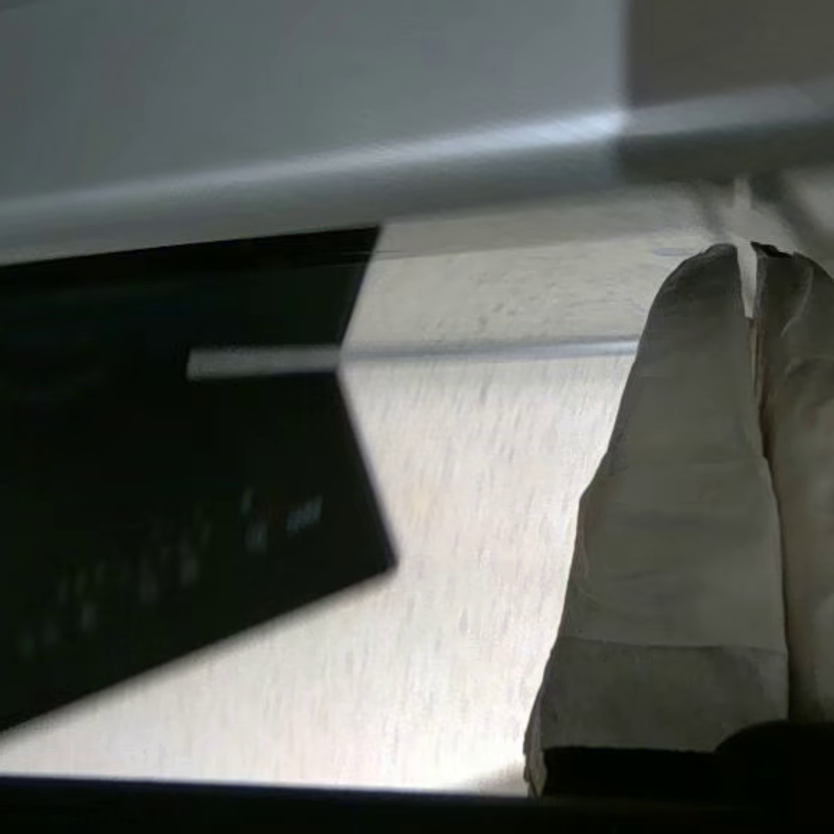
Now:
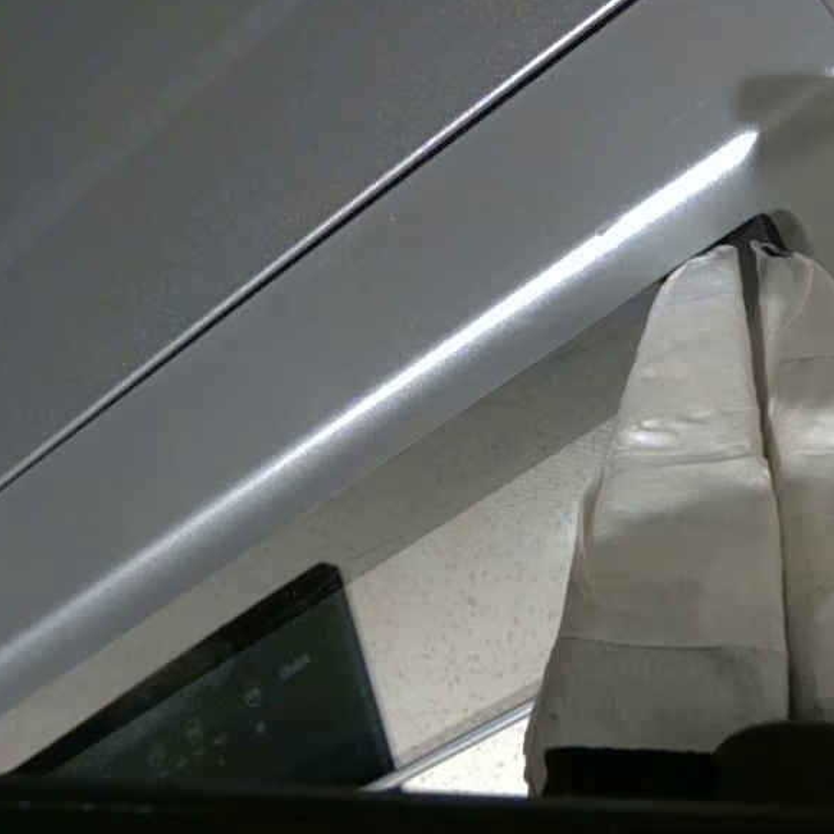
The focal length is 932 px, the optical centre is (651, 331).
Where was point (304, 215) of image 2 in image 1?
out of view
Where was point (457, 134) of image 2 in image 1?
out of view
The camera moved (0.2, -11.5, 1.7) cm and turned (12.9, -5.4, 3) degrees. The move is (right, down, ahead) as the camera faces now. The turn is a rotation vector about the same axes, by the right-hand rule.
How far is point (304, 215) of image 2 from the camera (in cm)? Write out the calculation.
Match in image 1: out of view, so can't triangulate
Depth ≈ 13.2 cm
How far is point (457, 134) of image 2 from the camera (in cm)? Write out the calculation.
Match in image 1: out of view, so can't triangulate
Depth ≈ 12.4 cm
